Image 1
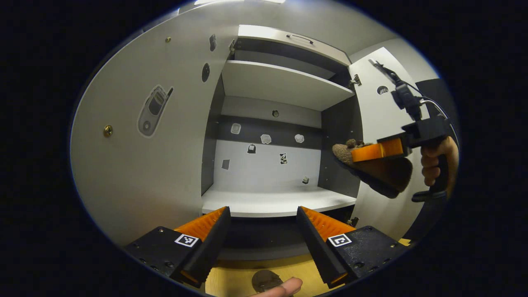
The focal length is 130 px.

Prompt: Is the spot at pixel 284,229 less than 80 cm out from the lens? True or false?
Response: true

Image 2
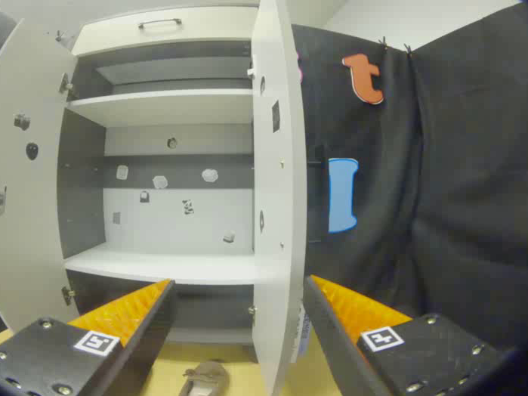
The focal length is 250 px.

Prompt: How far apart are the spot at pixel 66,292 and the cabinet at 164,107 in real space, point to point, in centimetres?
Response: 62 cm

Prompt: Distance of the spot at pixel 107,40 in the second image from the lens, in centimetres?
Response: 40 cm

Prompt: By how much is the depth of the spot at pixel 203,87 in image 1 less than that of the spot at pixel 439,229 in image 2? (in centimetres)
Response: 68 cm

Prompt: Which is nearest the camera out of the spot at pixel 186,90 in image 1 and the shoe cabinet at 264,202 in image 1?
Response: the spot at pixel 186,90 in image 1

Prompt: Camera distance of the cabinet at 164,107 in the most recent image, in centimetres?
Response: 55 cm

